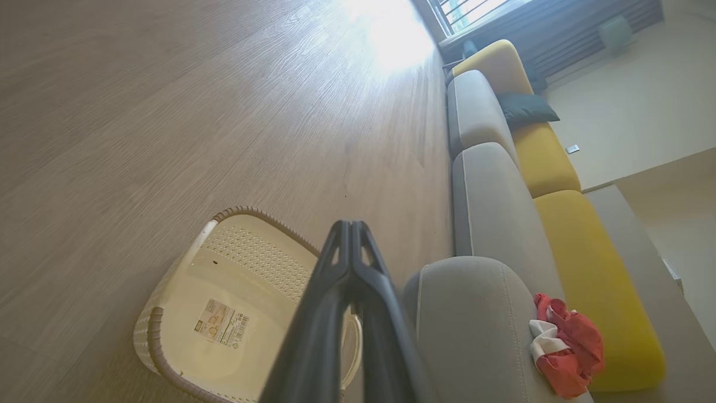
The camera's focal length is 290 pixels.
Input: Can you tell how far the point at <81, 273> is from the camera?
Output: 36.0cm
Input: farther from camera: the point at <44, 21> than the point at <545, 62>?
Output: nope
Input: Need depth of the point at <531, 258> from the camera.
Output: 112.4cm
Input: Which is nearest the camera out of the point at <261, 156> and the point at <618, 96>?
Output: the point at <261, 156>
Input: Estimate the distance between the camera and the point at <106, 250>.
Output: 38.8cm
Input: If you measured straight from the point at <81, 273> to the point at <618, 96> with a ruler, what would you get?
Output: 374.1cm
